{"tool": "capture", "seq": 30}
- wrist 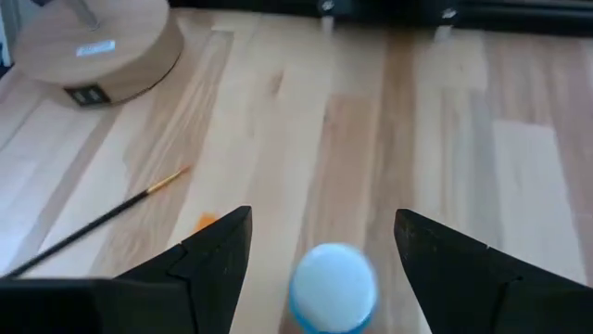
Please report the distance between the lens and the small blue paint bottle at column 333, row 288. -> 0.09 m
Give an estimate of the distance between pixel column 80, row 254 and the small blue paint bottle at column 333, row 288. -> 0.20 m
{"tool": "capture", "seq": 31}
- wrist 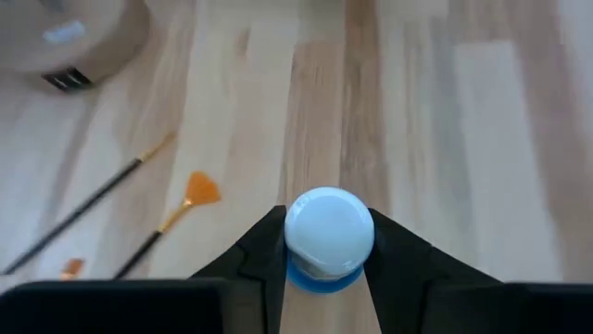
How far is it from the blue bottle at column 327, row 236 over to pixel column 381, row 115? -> 0.17 m
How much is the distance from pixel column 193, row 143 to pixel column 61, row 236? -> 0.12 m
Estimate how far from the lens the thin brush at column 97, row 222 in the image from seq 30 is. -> 0.22 m
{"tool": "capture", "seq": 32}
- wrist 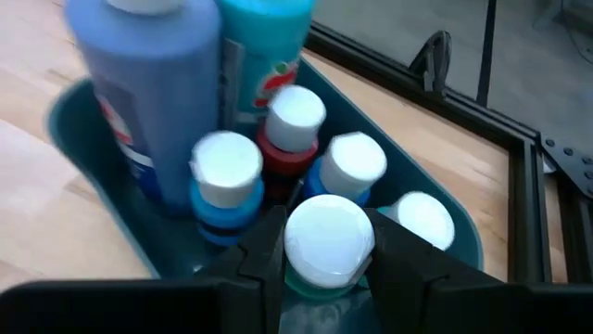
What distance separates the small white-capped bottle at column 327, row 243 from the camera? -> 0.08 m
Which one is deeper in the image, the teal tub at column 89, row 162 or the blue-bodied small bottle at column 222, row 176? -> the teal tub
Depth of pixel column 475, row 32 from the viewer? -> 2.13 m
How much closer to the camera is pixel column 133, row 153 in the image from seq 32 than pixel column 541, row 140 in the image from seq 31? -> 0.06 m
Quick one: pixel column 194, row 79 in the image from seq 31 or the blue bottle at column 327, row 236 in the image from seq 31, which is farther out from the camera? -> pixel column 194, row 79 in the image from seq 31
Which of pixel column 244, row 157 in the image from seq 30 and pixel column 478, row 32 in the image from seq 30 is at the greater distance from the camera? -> pixel column 478, row 32 in the image from seq 30
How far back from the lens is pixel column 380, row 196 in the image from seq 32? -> 0.20 m
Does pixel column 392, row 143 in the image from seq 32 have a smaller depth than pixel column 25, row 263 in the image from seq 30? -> yep
